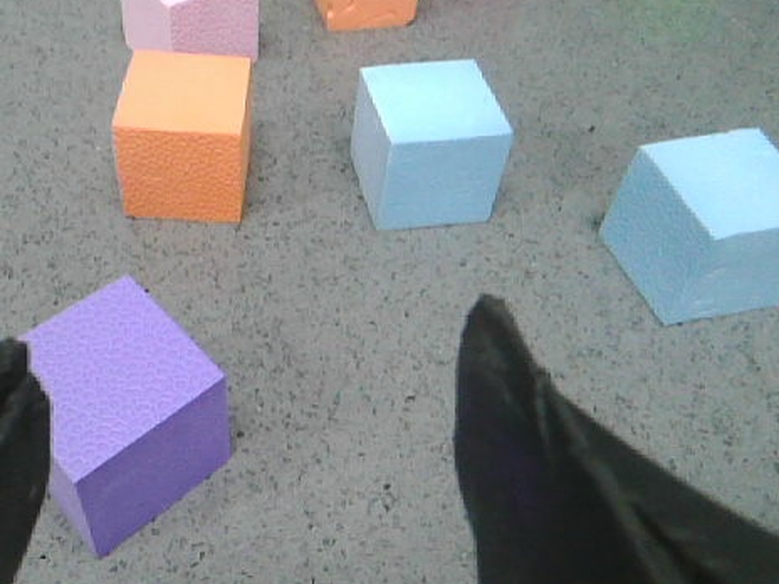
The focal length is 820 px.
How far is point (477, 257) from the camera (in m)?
0.40
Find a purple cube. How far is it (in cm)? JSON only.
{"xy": [140, 398], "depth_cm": 27.2}
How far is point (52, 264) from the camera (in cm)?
38.9
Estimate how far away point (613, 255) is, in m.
0.40
